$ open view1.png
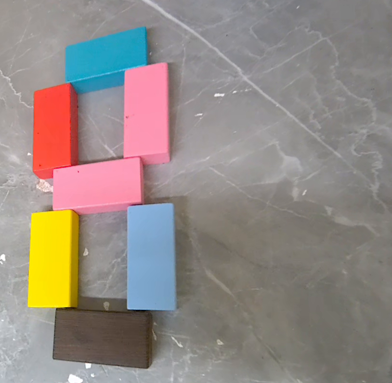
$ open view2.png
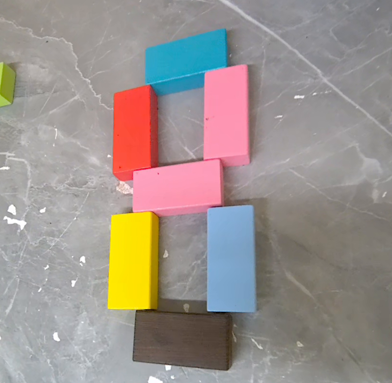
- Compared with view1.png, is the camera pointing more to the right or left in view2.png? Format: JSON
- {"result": "left"}
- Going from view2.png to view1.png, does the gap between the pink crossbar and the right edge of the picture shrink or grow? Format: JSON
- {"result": "grow"}
